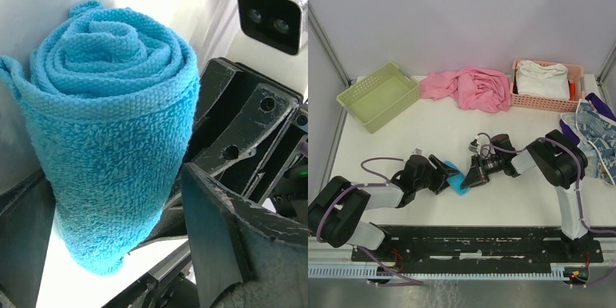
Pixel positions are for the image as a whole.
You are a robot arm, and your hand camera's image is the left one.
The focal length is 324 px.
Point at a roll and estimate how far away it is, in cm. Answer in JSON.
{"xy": [113, 129], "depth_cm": 9.4}
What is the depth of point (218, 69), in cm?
19.8
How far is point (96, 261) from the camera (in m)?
0.152
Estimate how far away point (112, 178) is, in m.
0.109
